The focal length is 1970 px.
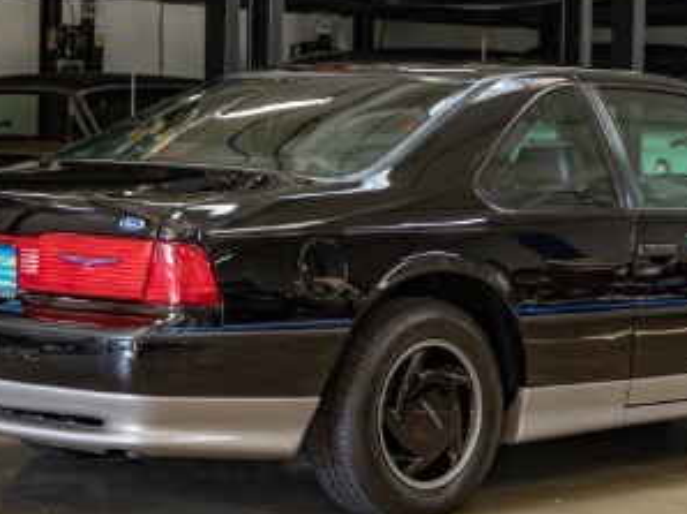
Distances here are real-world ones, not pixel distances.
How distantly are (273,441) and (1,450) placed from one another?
173cm

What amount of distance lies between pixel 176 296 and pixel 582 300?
133 cm

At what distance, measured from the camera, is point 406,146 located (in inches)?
219

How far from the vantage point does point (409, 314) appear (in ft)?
17.4

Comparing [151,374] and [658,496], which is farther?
[658,496]

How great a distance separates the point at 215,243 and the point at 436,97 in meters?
1.11

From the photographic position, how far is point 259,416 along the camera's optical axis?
5063mm

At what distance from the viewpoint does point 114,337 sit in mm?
4933

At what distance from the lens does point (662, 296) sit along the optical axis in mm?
5897

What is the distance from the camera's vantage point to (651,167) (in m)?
6.06

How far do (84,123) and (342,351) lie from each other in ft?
19.5

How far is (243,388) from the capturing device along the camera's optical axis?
16.5 feet

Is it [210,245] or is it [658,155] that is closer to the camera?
[210,245]

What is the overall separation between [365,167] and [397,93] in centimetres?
47

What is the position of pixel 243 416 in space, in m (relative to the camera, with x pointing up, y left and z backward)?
(-0.40, 0.25, -5.05)

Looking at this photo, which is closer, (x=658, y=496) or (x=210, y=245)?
(x=210, y=245)

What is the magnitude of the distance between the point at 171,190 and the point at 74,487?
1114mm

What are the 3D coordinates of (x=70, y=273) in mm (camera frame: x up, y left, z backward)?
(-41, 701, -5104)

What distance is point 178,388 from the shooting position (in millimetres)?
4939

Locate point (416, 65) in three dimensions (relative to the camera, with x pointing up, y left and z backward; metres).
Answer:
(0.60, -0.23, -6.19)

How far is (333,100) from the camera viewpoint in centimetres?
594
